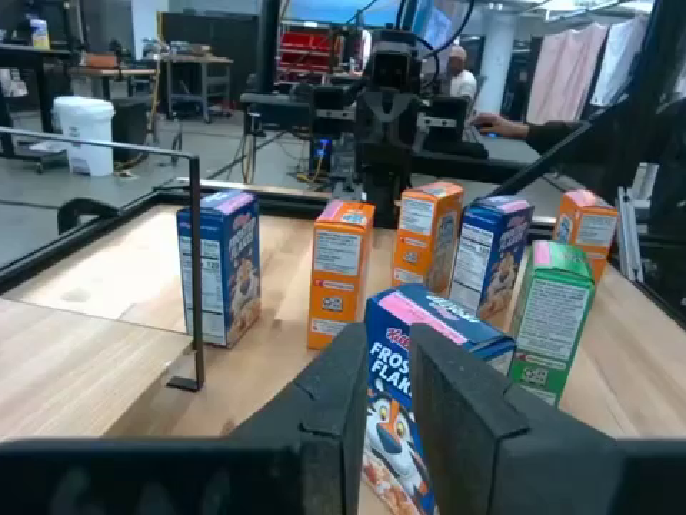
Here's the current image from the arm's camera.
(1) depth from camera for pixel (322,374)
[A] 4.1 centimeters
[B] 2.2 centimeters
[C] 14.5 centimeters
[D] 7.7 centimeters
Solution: [D] 7.7 centimeters
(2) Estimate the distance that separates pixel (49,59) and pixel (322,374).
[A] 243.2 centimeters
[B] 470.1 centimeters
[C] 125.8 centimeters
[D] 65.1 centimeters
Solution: [B] 470.1 centimeters
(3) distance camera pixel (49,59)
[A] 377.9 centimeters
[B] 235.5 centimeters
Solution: [A] 377.9 centimeters
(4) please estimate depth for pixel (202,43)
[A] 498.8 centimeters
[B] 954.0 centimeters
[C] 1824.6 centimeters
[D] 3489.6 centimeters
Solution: [A] 498.8 centimeters
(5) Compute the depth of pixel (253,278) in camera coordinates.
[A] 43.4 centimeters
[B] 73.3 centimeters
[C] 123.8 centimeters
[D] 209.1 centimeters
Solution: [A] 43.4 centimeters
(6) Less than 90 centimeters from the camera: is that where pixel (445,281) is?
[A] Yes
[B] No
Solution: [A] Yes
